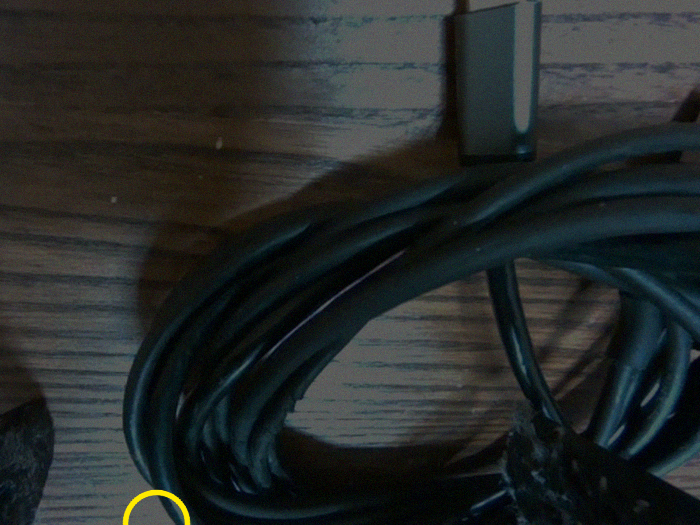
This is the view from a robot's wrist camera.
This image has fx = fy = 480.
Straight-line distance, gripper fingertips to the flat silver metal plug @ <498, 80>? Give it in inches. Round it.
It's 3 inches.
